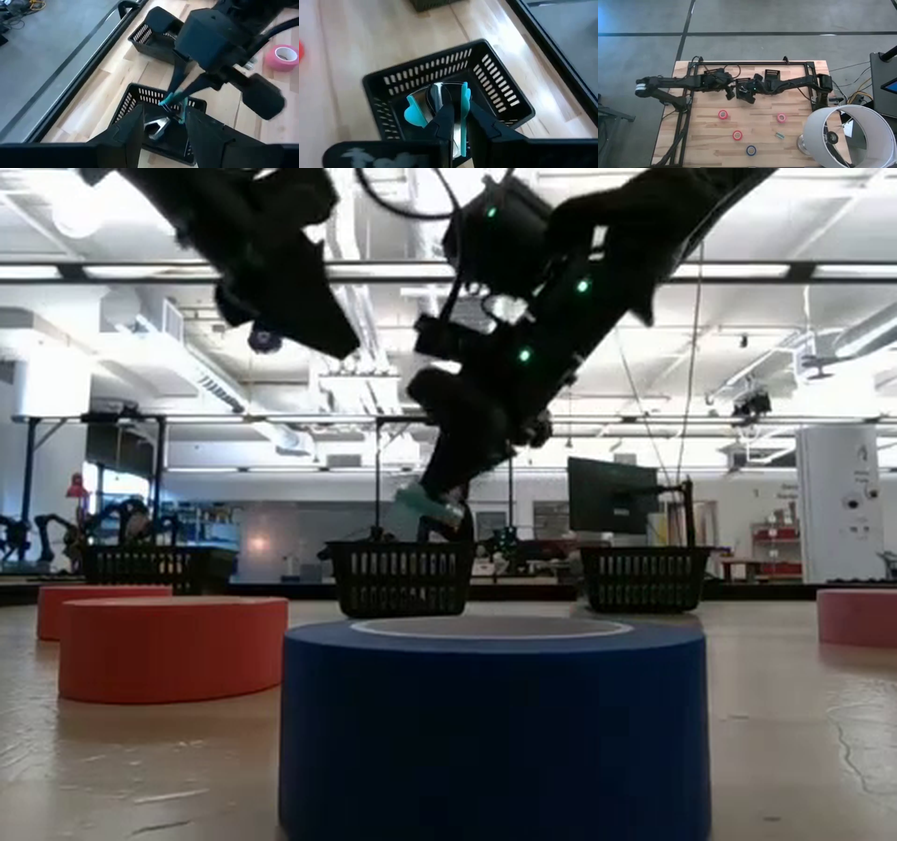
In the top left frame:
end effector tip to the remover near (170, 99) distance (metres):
0.12
